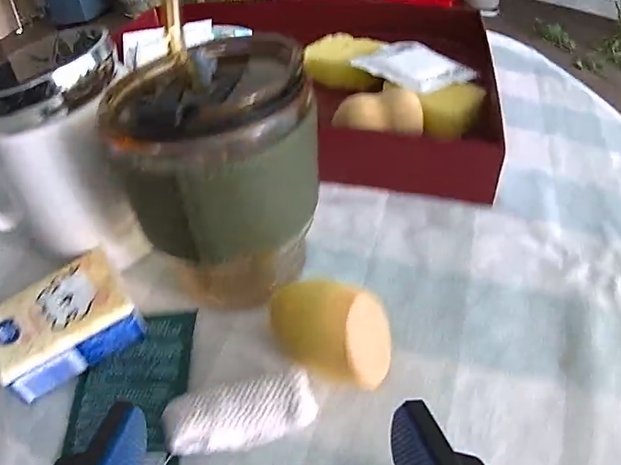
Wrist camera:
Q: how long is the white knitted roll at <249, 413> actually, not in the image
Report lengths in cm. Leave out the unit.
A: 6
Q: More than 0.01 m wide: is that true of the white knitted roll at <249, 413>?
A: yes
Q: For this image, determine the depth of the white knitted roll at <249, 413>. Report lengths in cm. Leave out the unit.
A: 18
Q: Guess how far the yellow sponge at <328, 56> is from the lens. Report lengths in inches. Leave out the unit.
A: 14
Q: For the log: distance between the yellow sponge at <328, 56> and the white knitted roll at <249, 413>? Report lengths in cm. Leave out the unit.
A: 29
